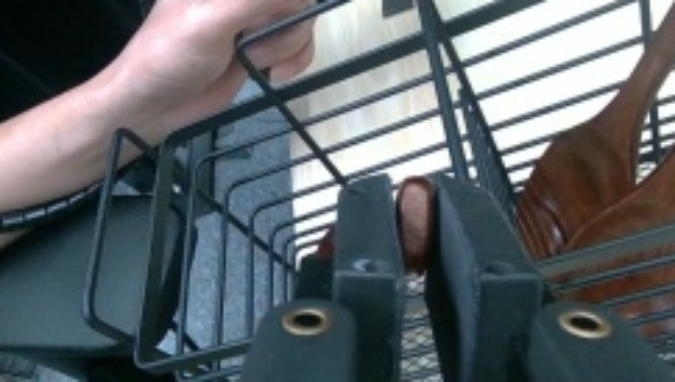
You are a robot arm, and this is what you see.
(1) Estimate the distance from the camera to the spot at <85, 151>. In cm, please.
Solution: about 31.4cm
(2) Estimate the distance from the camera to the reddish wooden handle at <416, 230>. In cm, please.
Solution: about 10.1cm
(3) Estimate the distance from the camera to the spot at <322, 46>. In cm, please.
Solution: about 39.7cm
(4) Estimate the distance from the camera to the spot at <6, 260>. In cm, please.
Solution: about 35.2cm
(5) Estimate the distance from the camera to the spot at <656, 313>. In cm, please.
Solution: about 18.3cm
